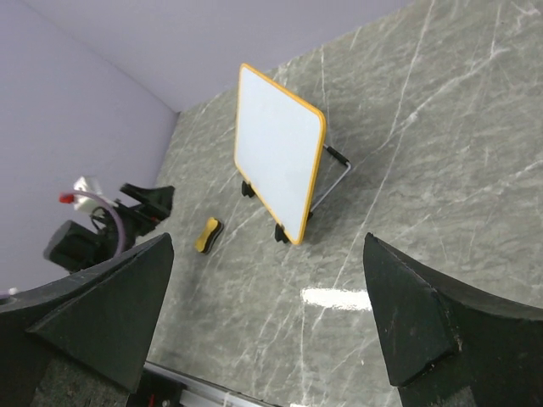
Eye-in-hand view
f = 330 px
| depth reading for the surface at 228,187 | 73.7 cm |
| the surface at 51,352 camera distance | 7.1 cm |
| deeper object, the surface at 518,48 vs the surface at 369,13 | the surface at 369,13 |
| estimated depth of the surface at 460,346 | 6.9 cm |
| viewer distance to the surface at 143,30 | 81.3 cm |
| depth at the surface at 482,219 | 39.4 cm |
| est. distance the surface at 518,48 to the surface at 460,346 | 54.0 cm |
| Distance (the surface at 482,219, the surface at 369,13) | 48.3 cm |
